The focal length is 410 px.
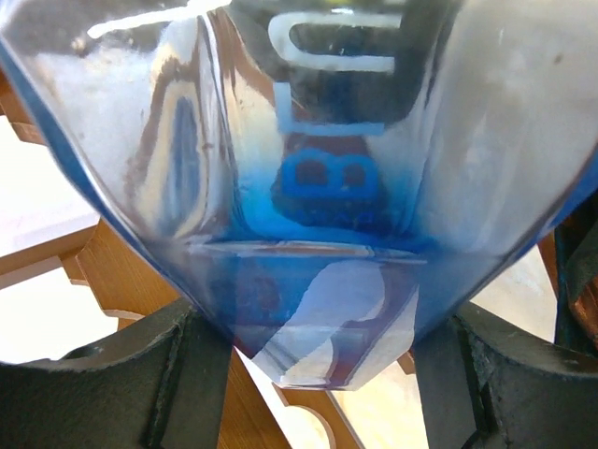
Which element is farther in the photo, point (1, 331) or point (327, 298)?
point (1, 331)

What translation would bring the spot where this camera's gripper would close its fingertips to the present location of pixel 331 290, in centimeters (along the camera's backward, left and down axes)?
(6.6, 0.3, -0.6)

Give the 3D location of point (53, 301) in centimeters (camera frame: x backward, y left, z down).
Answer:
(-41.5, 24.3, 7.7)

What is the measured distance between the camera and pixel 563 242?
10.5cm

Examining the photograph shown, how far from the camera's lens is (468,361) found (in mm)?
86

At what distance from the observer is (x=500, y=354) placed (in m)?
0.07

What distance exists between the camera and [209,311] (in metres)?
0.10

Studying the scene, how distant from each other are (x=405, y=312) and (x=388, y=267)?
2.0cm

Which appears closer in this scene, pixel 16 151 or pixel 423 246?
pixel 423 246

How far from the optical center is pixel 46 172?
1.277 feet

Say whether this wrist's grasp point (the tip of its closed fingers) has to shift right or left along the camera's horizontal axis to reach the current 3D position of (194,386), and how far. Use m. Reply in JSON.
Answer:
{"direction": "left", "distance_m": 0.034}

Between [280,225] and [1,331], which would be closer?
[280,225]

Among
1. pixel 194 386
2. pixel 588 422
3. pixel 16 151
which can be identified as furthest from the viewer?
pixel 16 151

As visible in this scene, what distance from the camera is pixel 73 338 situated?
1.413 feet

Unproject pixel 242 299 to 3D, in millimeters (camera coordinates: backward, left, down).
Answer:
(-87, 12, 16)

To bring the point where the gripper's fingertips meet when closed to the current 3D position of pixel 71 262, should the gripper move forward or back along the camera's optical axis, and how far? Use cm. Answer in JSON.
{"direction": "forward", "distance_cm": 21.5}

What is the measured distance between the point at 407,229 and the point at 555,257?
2.50 inches

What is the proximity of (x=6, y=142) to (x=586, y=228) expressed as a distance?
43.3 centimetres

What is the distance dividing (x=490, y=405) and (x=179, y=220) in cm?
6.8

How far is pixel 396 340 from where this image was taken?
10.4 centimetres

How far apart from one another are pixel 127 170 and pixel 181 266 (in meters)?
0.02

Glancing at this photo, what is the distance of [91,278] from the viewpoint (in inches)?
6.54

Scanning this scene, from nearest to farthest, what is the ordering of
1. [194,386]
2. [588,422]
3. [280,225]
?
[588,422] < [280,225] < [194,386]

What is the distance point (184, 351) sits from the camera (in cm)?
9.1

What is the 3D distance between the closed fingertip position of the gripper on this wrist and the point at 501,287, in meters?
0.10

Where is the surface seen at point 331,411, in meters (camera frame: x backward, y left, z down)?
(-0.375, -0.031, 0.175)

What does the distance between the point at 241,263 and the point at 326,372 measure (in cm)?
6.8
